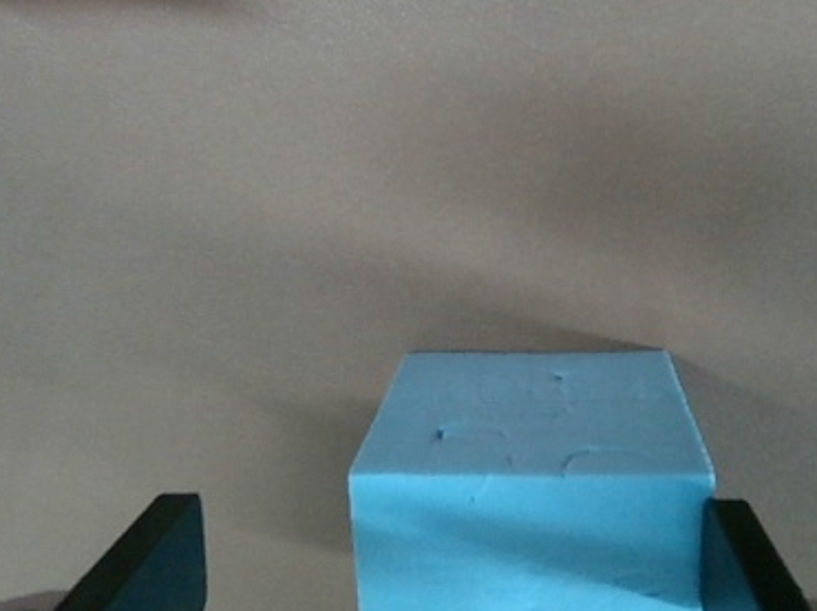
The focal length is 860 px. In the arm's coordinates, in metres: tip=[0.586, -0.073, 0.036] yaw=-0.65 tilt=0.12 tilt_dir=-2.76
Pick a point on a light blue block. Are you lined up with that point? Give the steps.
Light blue block: pixel (531, 488)
Going straight down, the gripper lands at: (452, 546)
Error right in the picture ~ 0.016 m
Error up in the picture ~ 0.021 m
Picture right, in the arm's axes = (cos(yaw), sin(yaw)) = (cos(-0.65), sin(-0.65)) = (0.796, -0.605)
Picture up, in the arm's axes = (-sin(yaw), cos(yaw)) = (0.605, 0.796)
Move = error right * picture right + error up * picture up = 0.016 * (0.796, -0.605) + 0.021 * (0.605, 0.796) = (0.025, 0.007) m
New position = tip + move = (0.586, -0.073) + (0.025, 0.007) = (0.611, -0.066) m
Distance to move = sqrt(0.025**2 + 0.007**2) = 0.026 m
Lined up (within 0.02 m)? 0.026 >= 0.02, so no
